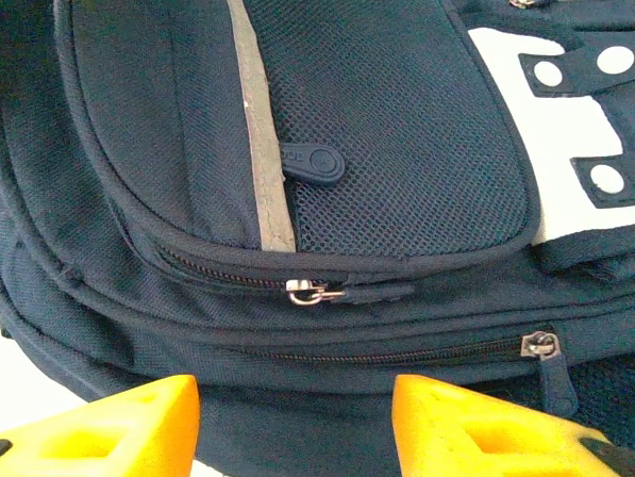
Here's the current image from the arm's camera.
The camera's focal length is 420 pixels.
The alignment correction needed for the bag at [135, 116] in the gripper's frame is 5 cm to the left and 5 cm up.
My fingers reach the silver metal zip slider at [305, 293] once I move 0 cm to the right, 0 cm up and 4 cm forward.
In the gripper's forward direction, the gap from the tips to the bag at [135, 116] measures 6 cm.
